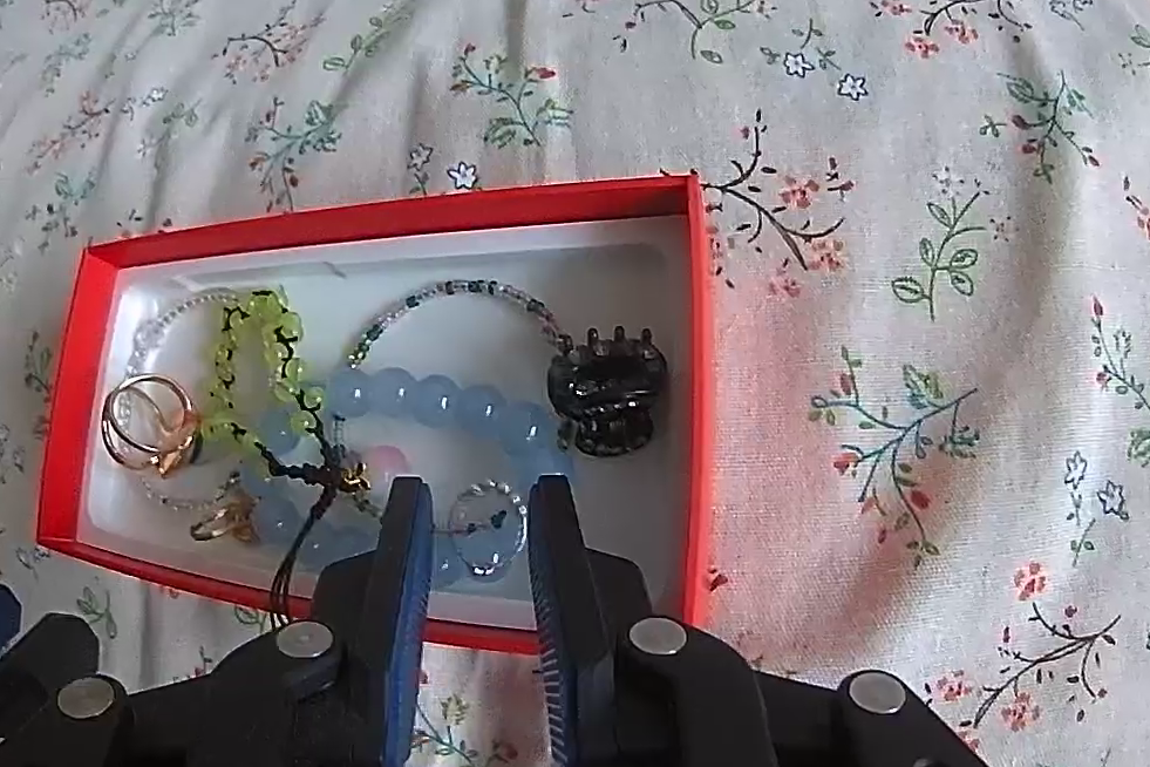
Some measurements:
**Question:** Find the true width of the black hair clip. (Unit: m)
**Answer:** roughly 0.023 m

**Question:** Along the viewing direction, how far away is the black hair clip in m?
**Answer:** Its depth is about 0.140 m.

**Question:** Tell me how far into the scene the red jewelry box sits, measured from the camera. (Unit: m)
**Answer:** I'd estimate 0.184 m.

